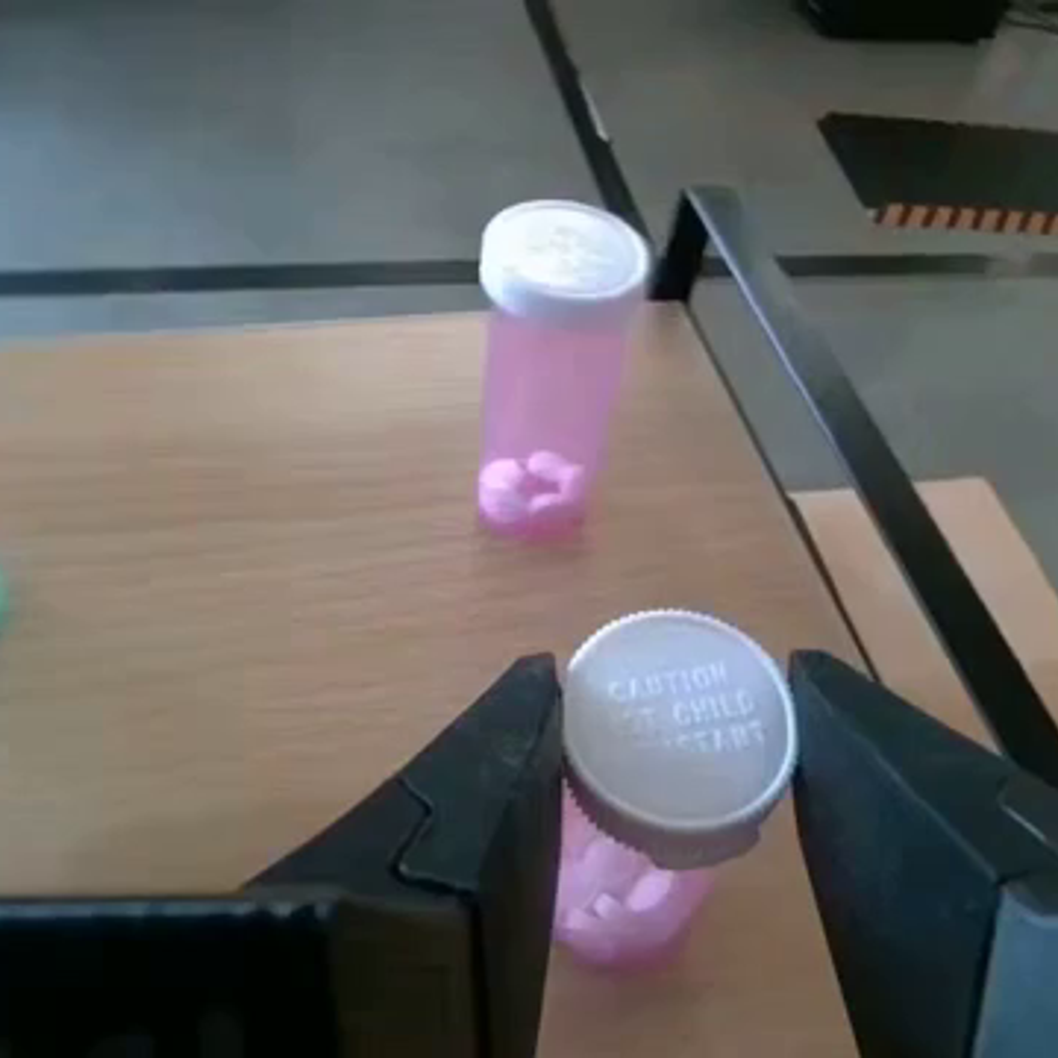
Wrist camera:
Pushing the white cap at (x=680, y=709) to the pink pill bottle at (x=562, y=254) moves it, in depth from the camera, farther
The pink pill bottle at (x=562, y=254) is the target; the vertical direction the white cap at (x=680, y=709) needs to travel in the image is up.
